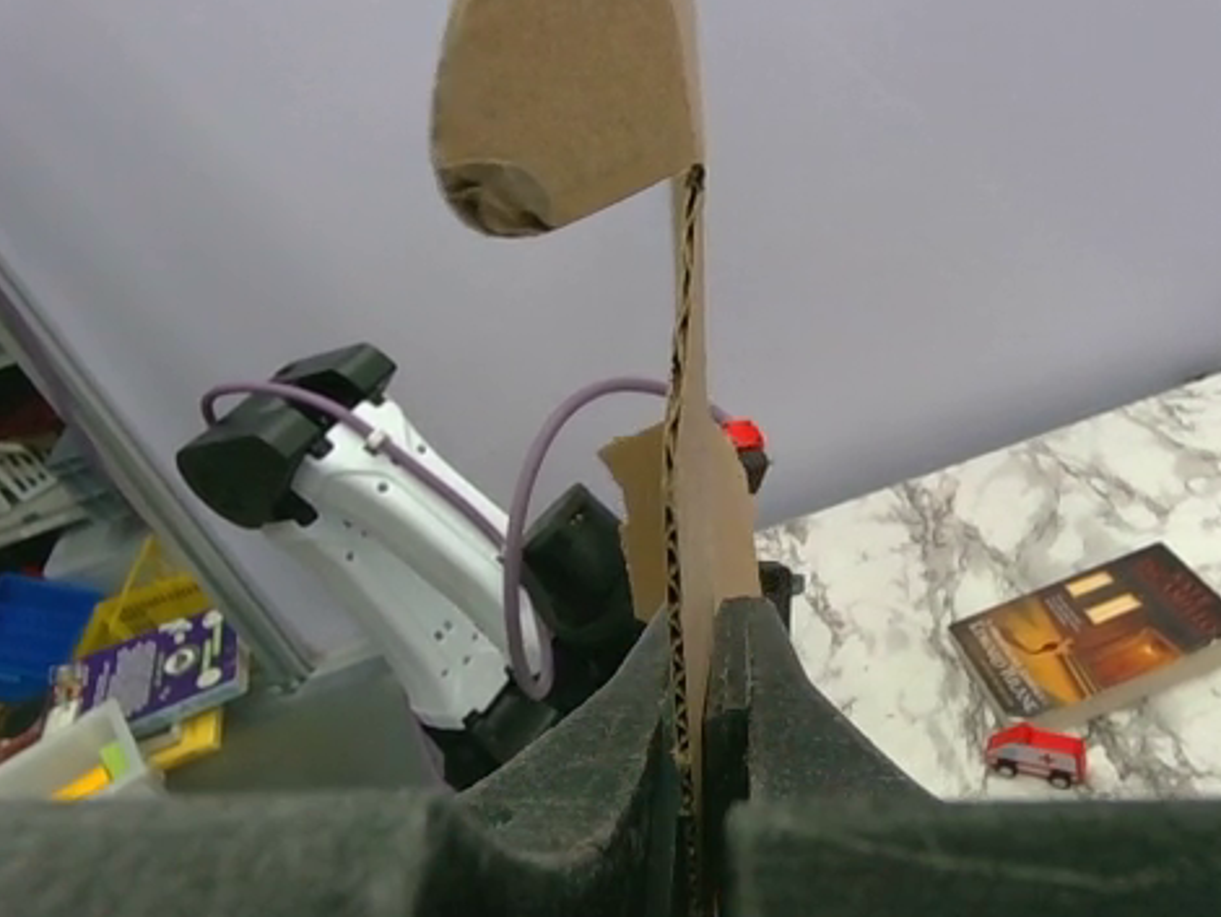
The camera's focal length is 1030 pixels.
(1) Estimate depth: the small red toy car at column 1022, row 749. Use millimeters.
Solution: 720
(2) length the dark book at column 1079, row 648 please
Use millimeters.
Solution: 196
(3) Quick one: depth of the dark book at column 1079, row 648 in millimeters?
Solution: 792
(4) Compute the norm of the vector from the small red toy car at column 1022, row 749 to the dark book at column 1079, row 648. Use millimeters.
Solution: 113
